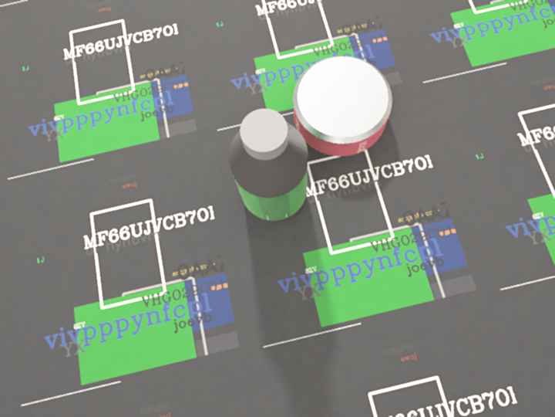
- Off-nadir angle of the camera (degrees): 17°
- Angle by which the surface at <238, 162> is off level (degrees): 59°
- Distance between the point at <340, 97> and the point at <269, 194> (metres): 0.13m
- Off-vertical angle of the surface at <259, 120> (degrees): 90°
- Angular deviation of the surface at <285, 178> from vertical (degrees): 31°
